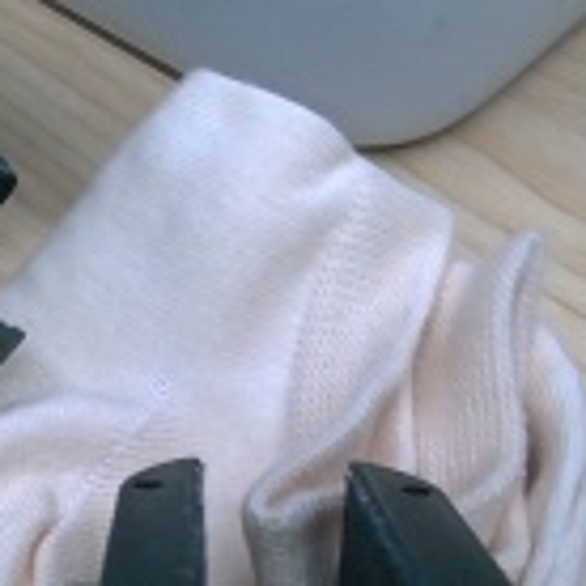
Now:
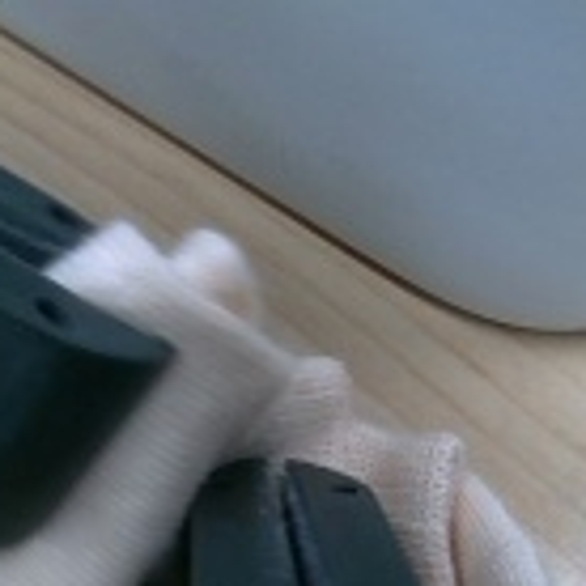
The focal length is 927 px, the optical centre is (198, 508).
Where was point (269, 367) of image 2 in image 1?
moved
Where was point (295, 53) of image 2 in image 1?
out of view
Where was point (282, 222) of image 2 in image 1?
[151, 74]
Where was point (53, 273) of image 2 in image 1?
moved
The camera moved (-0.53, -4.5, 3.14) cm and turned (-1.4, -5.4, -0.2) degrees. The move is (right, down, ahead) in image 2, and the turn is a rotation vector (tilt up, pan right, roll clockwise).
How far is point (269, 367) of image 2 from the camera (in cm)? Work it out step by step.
Same point in image 1: it moved, so can't triangulate
Depth by eye ≈ 8.1 cm
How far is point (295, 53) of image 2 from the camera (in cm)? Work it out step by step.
Same point in image 1: out of view, so can't triangulate
Depth by eye ≈ 11.9 cm
